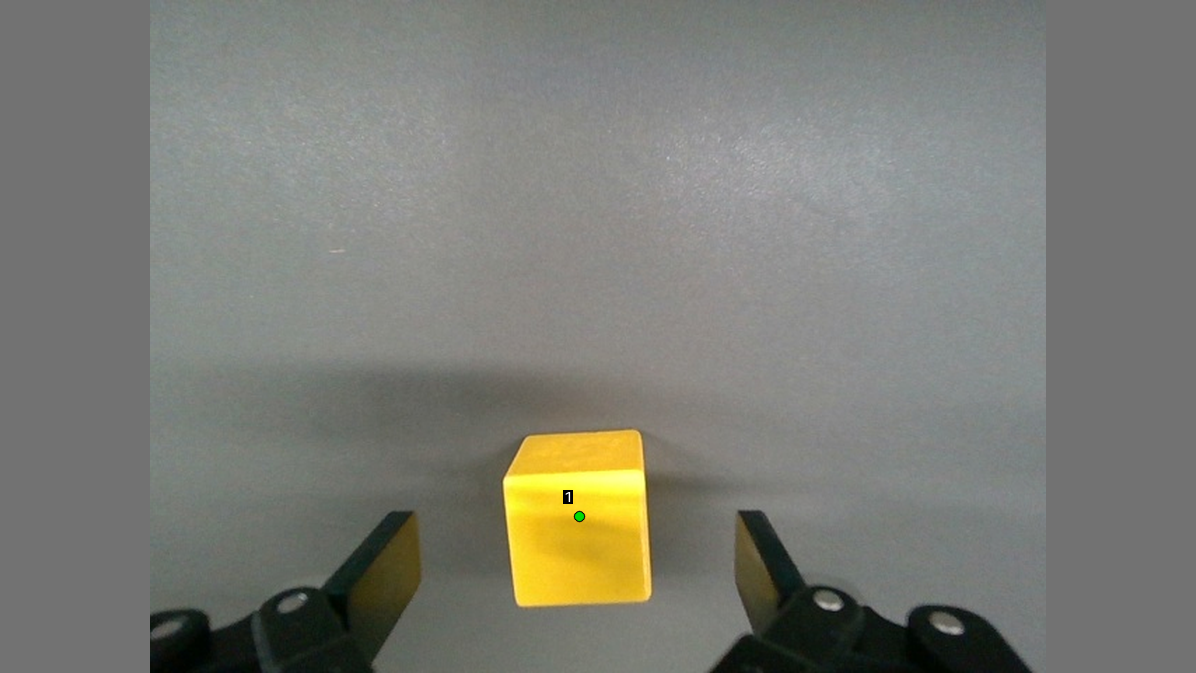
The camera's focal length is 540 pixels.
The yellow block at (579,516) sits 19 centimetres from the camera.
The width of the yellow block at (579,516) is 5 centimetres.
